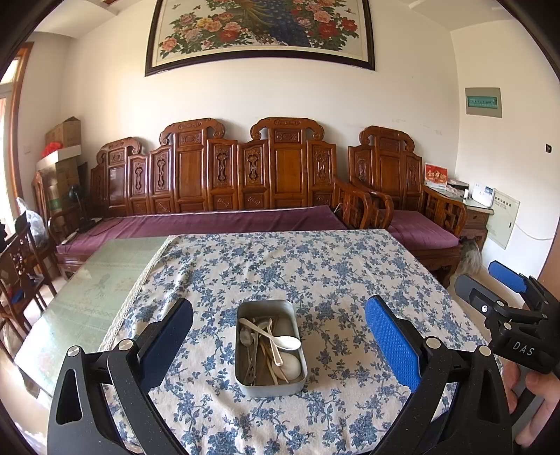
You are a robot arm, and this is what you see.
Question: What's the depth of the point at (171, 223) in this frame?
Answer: 1.285 meters

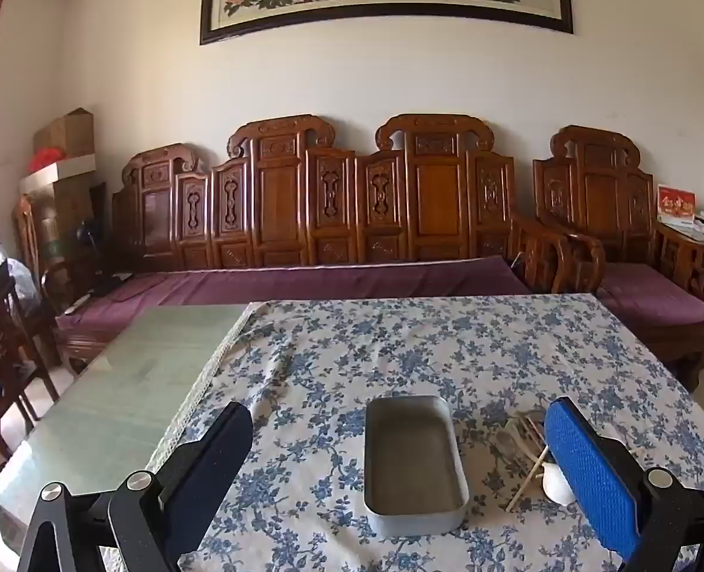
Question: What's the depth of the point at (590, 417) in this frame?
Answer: 0.482 meters

